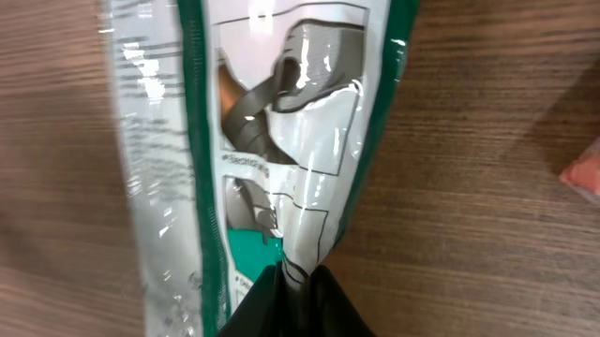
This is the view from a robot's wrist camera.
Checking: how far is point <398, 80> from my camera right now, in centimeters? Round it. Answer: 11 centimeters
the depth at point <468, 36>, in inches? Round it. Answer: 4 inches
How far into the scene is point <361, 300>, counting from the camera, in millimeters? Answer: 140 millimeters
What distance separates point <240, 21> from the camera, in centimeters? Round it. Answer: 12 centimeters
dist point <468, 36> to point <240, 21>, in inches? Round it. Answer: 3 inches
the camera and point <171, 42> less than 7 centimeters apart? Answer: No
